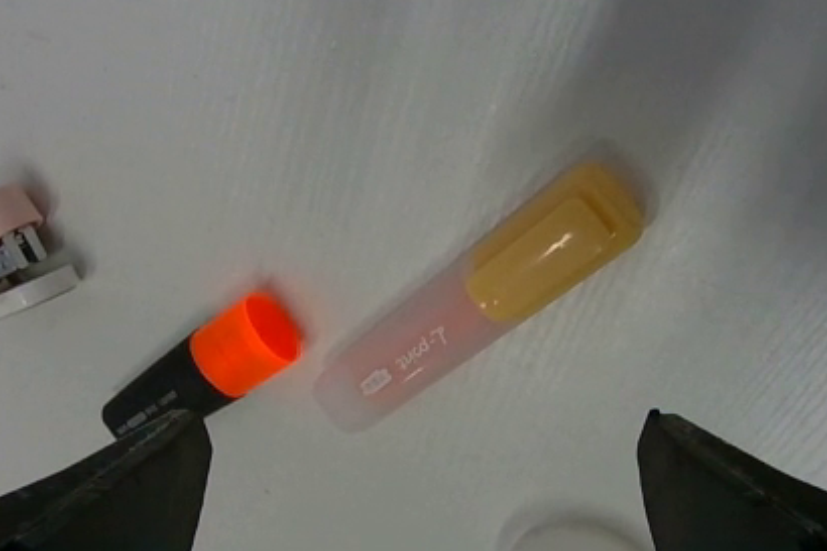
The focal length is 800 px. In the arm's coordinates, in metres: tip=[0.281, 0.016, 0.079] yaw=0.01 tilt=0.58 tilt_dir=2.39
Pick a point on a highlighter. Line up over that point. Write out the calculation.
Highlighter: at (466, 305)
Going straight down, the gripper lands at: (530, 298)
Error right in the image ≈ -0.018 m
Error up in the image ≈ -0.007 m
Image right, in the arm's axes = (cos(yaw), sin(yaw)) = (cos(0.01), sin(0.01)) = (1.000, 0.010)
Image up, in the arm's axes = (-sin(yaw), cos(yaw)) = (-0.010, 1.000)
Move = error right × image right + error up × image up = -0.018 × (1.000, 0.010) + (-0.007) × (-0.010, 1.000) = (-0.018, -0.007) m
Goal = tip + move = (0.281, 0.016) + (-0.018, -0.007) = (0.263, 0.009) m
Length of the move = √((-0.018)² + (-0.007)²) = 0.019 m
Lined up to begin with (within 0.02 m)? 0.019 < 0.02, so yes
